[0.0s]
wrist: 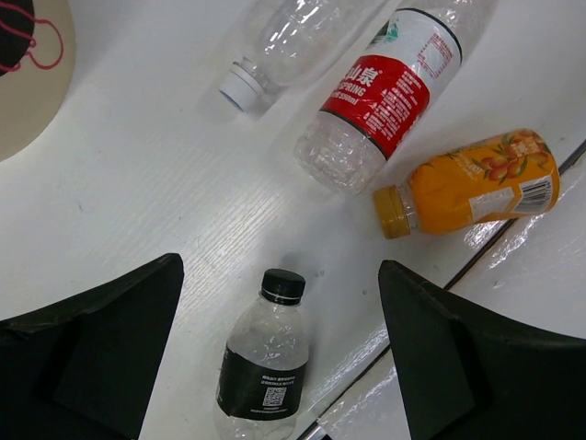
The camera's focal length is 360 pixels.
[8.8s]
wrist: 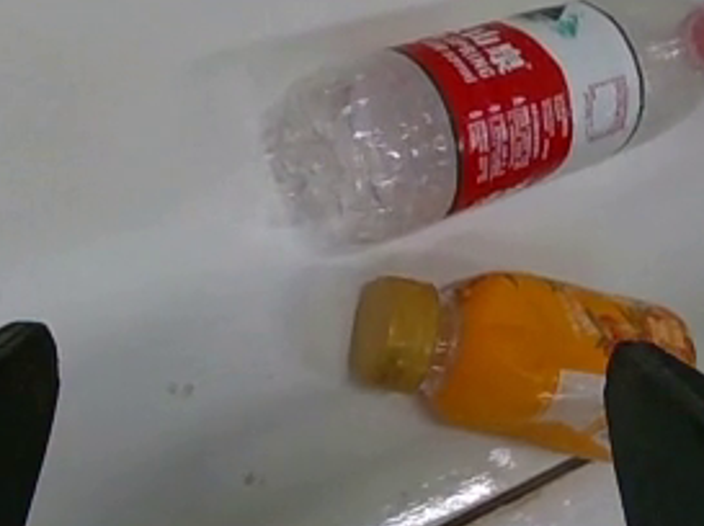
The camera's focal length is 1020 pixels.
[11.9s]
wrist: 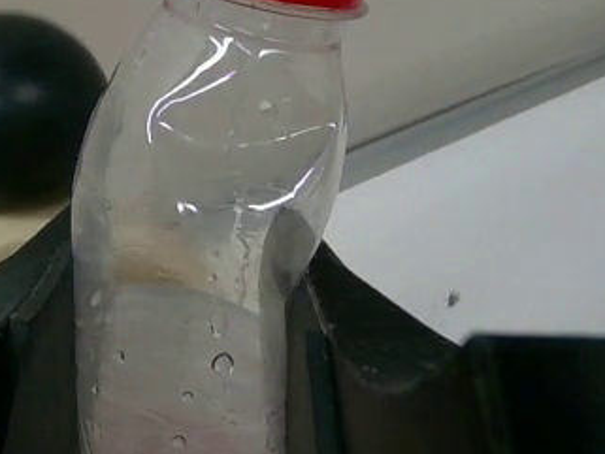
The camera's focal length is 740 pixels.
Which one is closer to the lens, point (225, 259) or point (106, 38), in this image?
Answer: Point (225, 259), I think.
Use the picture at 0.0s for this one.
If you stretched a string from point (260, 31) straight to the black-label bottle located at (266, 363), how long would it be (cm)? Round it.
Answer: About 26 cm, straight-line.
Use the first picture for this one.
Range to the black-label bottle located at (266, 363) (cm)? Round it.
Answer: I'd estimate 25 cm.
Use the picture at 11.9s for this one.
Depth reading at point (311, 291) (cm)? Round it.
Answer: It's 10 cm away.
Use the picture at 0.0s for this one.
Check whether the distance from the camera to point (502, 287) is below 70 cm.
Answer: Yes
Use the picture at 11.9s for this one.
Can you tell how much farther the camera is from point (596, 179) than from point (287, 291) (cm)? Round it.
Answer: By about 55 cm.
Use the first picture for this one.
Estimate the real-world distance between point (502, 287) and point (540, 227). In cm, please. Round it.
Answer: 6 cm or so.
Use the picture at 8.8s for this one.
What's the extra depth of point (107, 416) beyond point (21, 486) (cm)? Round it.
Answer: 19 cm farther.
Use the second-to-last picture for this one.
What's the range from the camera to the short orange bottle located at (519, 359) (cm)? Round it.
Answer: 34 cm.
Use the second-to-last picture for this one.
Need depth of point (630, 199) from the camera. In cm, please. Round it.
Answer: Maybe 44 cm.
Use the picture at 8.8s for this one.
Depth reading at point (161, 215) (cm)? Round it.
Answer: I'd estimate 34 cm.
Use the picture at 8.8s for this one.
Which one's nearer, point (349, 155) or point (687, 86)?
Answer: That's point (349, 155).
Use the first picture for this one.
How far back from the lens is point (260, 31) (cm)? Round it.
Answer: 30 cm.
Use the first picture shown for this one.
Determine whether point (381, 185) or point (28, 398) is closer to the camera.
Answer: The closer one is point (28, 398).
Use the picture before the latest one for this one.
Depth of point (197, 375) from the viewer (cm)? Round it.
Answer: Its depth is about 34 cm.
